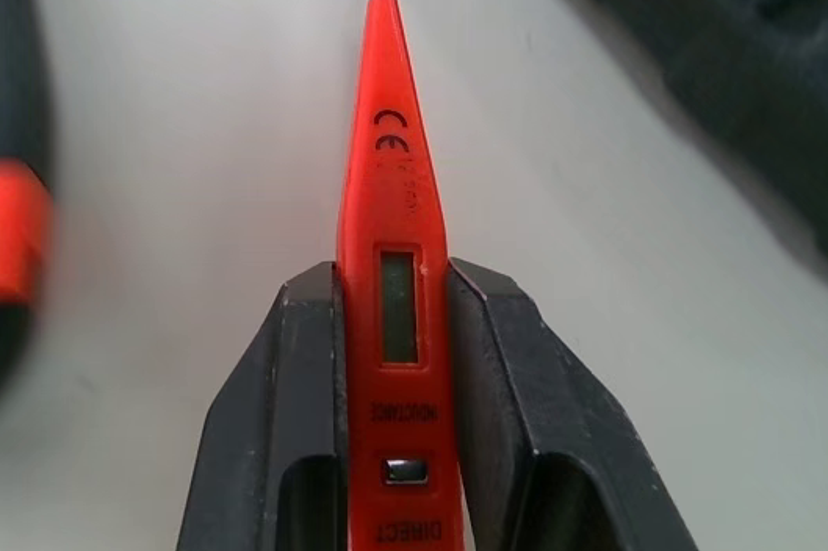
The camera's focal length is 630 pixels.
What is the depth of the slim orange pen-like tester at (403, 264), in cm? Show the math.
True size ≈ 1.6 cm
Edges: (337, 267), (446, 263)
Size in pixels = sqrt((446 - 337)^2 + (267 - 263)^2) = 109 px
Distance = focal length * true size / size in pixels = 630 * 1.6 / 109 = 9.2 cm
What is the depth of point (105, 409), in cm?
9.6
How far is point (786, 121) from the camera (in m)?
0.11
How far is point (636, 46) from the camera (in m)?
0.13
